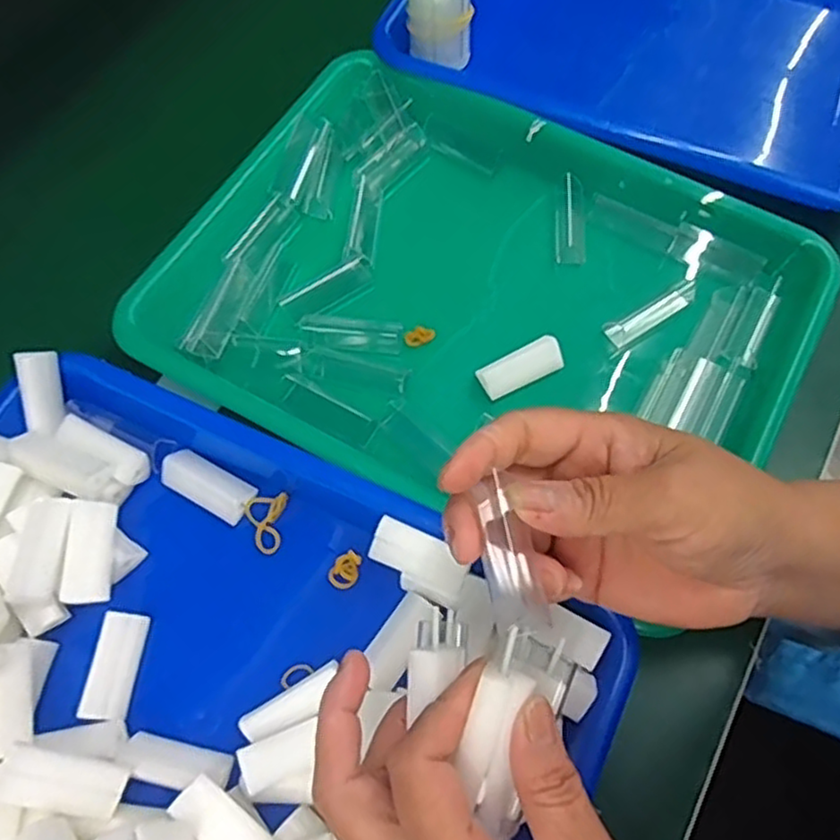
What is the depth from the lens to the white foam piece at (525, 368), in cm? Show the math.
Edges: (481, 387), (560, 348)
Real size across the line of sight ~ 4.8 cm
Apparent size = sqrt((560 - 481)**2 + (387 - 348)**2) = 88 px
Focal length ~ 680 px
Distance = focal length * real size / apparent size = 680 * 4.8 / 88 = 37.1 cm
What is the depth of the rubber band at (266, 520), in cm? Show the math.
Edges: (279, 492), (268, 556)
Real size across the line of sight ~ 3.2 cm
Apparent size = sqrt((279 - 268)**2 + (556 - 492)**2) = 65 px
Distance = focal length * real size / apparent size = 680 * 3.2 / 65 = 33.5 cm
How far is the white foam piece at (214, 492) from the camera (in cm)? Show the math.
Edges: (163, 459), (245, 509)
Real size across the line of sight ~ 4.8 cm
Apparent size = sqrt((245 - 163)**2 + (509 - 459)**2) = 96 px
Distance = focal length * real size / apparent size = 680 * 4.8 / 96 = 34.0 cm
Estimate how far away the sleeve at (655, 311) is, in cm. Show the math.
Edges: (608, 340), (695, 290)
Real size across the line of sight ~ 5.9 cm
Apparent size = sqrt((695 - 608)**2 + (340 - 290)**2) = 100 px
Distance = focal length * real size / apparent size = 680 * 5.9 / 100 = 40.1 cm
